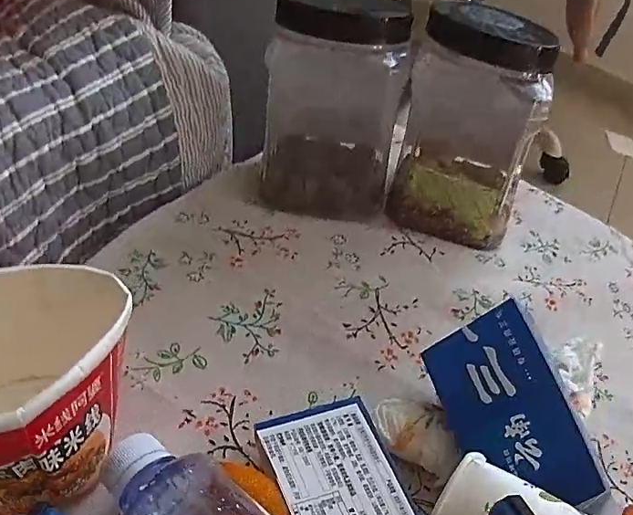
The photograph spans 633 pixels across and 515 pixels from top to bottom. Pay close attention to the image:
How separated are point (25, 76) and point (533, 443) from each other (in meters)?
0.349

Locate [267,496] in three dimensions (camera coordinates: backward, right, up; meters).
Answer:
(-0.227, -0.021, -0.102)

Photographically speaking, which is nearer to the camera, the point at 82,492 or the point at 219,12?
the point at 82,492

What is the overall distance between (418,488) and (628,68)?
1.678 meters

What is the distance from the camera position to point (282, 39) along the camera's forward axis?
14.02 inches

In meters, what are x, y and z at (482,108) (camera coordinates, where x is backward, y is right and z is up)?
(-0.359, 0.110, 0.103)

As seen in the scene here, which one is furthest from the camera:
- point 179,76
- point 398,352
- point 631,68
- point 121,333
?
point 631,68

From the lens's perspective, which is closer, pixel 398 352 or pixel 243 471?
pixel 243 471

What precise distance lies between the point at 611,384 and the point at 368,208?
20.9cm

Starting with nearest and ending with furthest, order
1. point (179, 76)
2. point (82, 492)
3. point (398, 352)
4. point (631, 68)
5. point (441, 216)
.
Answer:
point (82, 492) → point (398, 352) → point (179, 76) → point (441, 216) → point (631, 68)

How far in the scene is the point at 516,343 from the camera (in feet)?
0.843

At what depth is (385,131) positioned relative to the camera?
0.381 m

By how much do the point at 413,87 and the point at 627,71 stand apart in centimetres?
150.4

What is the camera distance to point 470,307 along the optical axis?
35.7cm

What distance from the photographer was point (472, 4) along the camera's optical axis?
38.4 centimetres

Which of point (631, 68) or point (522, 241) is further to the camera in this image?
point (631, 68)

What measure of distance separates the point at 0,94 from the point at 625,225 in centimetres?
106.3

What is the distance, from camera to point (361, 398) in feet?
0.977

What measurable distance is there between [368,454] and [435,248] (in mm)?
189

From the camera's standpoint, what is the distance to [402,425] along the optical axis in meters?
0.263

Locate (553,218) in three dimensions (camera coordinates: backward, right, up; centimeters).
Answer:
(-46.0, 20.5, 4.0)

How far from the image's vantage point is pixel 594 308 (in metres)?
0.376

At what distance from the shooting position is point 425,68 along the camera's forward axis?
0.359m
